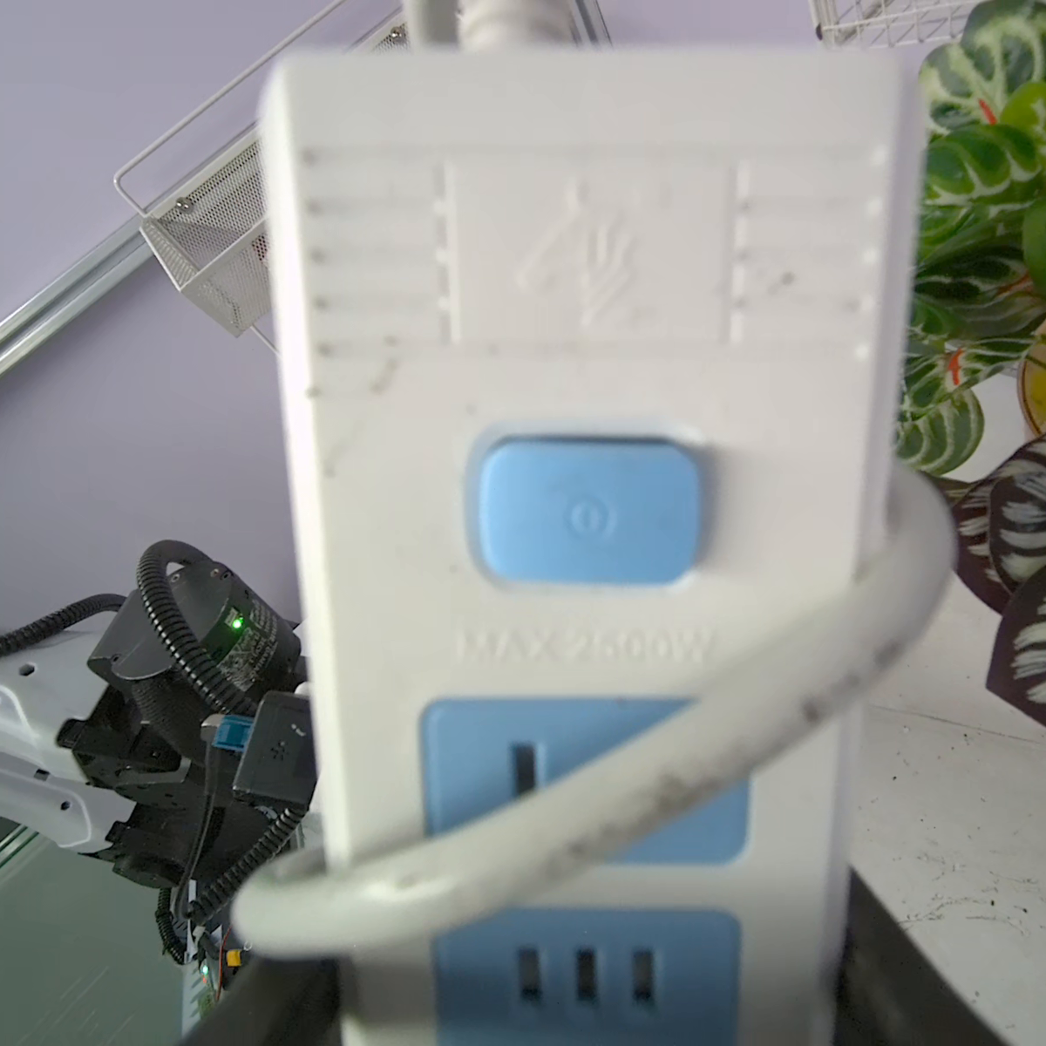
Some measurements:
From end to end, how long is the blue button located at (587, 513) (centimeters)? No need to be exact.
It measures roughly 2 centimeters.
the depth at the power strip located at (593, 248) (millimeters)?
That's 51 millimeters.
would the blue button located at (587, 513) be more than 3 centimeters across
no
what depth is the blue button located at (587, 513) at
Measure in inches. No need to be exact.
Close to 2 inches.
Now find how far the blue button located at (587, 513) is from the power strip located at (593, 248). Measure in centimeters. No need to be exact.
Close to 2 centimeters.
